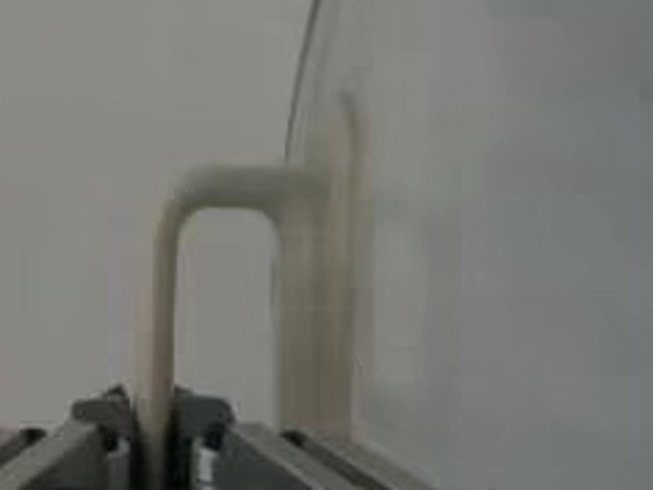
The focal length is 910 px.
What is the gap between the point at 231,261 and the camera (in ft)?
1.832

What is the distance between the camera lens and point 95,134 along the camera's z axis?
52.5cm

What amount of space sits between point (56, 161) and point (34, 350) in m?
0.116

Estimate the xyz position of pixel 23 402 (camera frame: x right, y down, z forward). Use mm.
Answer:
(-184, 98, 540)

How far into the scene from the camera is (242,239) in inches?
21.95

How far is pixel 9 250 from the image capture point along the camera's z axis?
523mm

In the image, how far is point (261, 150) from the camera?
1.809ft

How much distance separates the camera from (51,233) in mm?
528

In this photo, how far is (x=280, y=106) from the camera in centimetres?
55.0

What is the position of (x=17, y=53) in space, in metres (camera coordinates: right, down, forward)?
(-0.179, -0.111, 0.505)

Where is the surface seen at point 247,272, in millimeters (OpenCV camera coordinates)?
(-49, 17, 562)

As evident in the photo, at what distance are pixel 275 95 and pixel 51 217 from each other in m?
0.153

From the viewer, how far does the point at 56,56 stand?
511 mm

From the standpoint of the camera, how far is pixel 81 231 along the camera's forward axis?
532 mm
